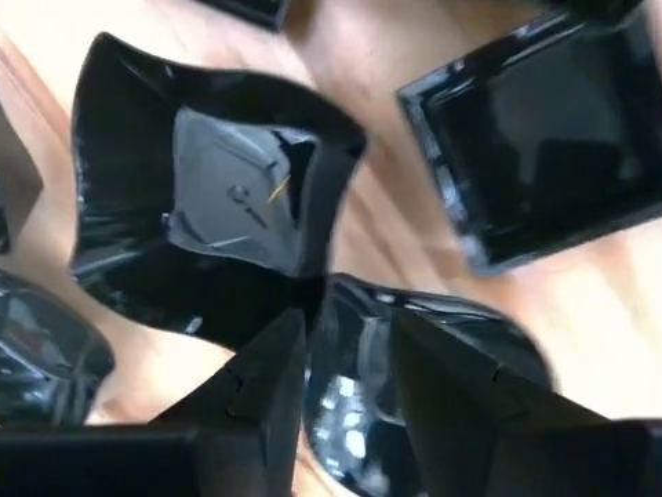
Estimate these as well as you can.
Does the roundish plate at column 504, row 338 appear on the left or right relative to the tool tip?
right

What movement along the gripper's own three axes takes its tips to the flat square plate at column 550, row 138? No need to be exact.
right 6 cm; up 4 cm; forward 3 cm

Estimate the straight-line distance from the gripper tips to the wavy square plate at column 221, row 195. No need to be exact.
about 7 cm

how far till the fingertips are even with the roundish plate at column 504, row 338
No need to be exact.
about 2 cm

